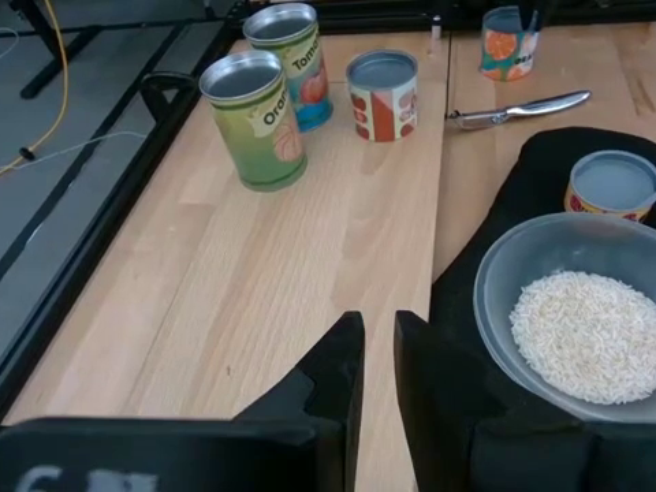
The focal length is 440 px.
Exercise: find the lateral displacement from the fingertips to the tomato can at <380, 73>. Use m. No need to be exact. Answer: right 0.03 metres
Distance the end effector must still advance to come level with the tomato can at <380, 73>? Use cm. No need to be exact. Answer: 33 centimetres
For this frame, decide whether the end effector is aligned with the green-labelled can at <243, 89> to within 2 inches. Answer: no
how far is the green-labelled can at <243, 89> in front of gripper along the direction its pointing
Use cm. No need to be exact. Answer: 29 centimetres
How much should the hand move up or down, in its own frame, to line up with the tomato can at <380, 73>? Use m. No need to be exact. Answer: up 0.07 metres
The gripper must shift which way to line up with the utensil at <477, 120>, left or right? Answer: right
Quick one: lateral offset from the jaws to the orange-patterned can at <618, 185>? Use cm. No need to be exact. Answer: right 21 centimetres
